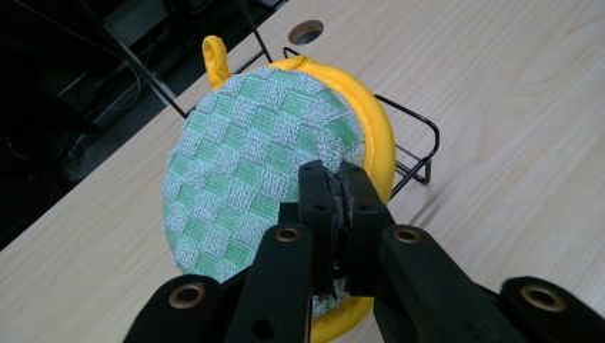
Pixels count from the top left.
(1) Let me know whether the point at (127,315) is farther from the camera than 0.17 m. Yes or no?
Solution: Yes
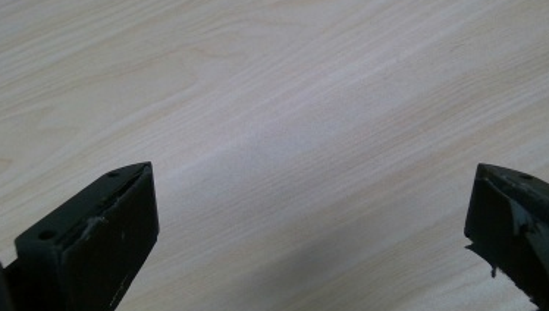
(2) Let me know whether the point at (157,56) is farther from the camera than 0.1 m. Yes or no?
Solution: Yes
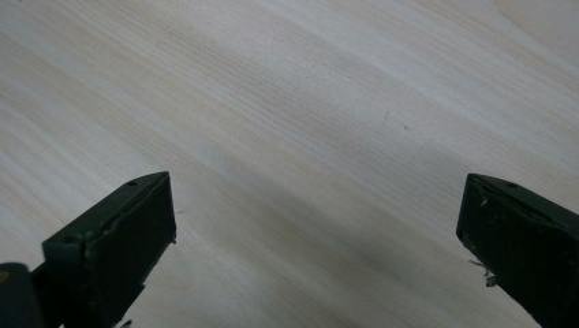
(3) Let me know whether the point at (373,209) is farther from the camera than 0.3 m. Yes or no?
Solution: No
